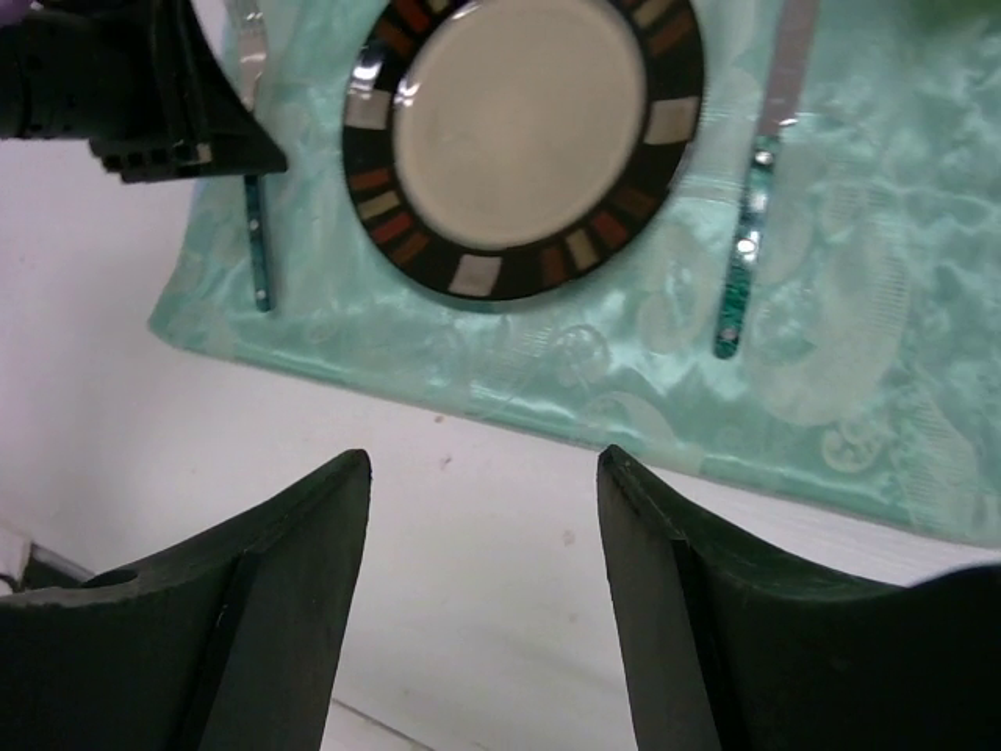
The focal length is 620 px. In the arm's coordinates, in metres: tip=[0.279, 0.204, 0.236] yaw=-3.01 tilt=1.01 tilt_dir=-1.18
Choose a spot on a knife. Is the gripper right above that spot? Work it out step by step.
Knife: at (762, 179)
Going straight down, the gripper lands at: (642, 443)
Error right in the image ≈ 0.067 m
Error up in the image ≈ 0.135 m
Image right, in the arm's axes = (cos(yaw), sin(yaw)) = (cos(-3.01), sin(-3.01)) = (-0.991, -0.131)
Image up, in the arm's axes = (-sin(yaw), cos(yaw)) = (0.131, -0.991)
Move = error right · image right + error up · image up = 0.067 · (-0.991, -0.131) + 0.135 · (0.131, -0.991) = (-0.049, -0.143) m
Goal = tip + move = (0.279, 0.204) + (-0.049, -0.143) = (0.230, 0.061) m
Length of the move = √((-0.049)² + (-0.143)²) = 0.151 m
Lined up (within 0.02 m)? 0.151 ≥ 0.02, so no
